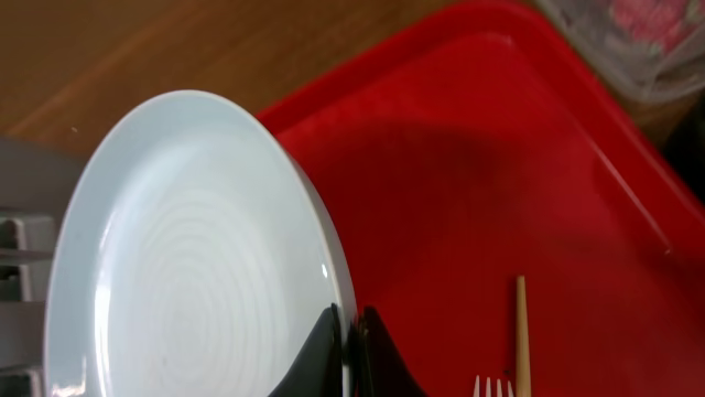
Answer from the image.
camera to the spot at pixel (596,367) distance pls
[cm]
I'd estimate 17.2 cm.
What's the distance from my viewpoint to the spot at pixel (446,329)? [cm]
I'd estimate 19.5 cm.
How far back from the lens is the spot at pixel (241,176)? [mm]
Approximately 113 mm.
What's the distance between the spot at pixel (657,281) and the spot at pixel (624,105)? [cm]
About 9.4 cm, straight-line.
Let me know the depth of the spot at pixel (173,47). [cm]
The spot at pixel (173,47) sits about 31.5 cm away.
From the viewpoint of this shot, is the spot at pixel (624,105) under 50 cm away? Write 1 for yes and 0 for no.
1
